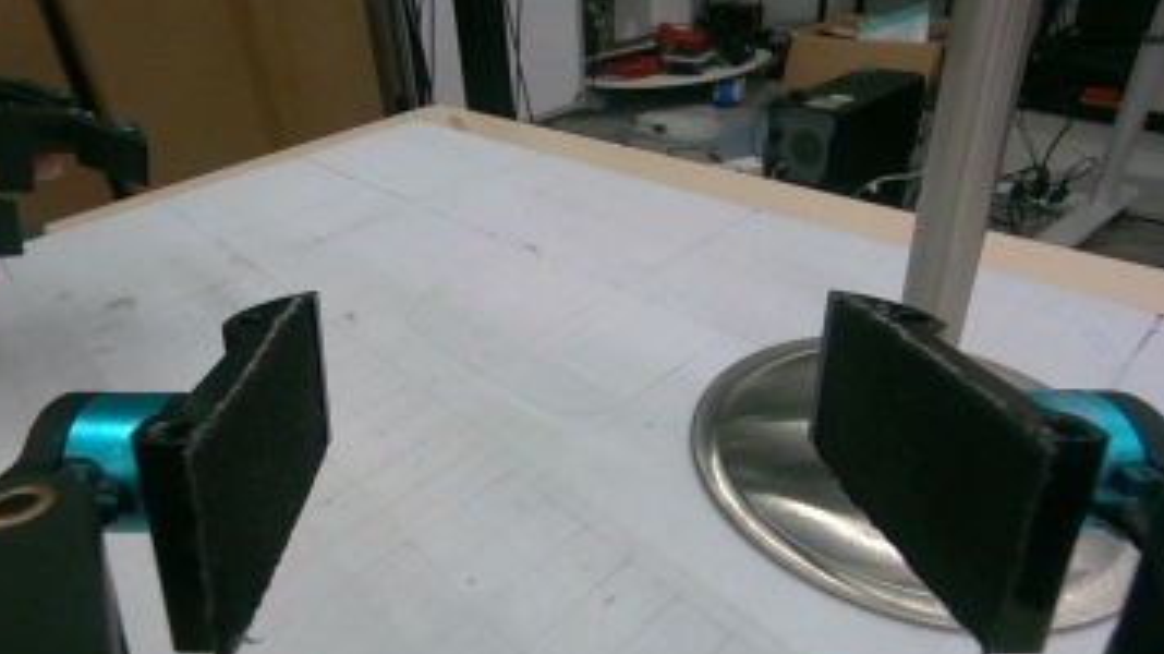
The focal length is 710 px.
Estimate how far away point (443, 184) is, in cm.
55.3
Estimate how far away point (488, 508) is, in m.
0.257
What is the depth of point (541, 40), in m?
2.483
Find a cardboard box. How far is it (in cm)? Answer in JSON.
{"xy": [210, 4], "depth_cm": 173.3}
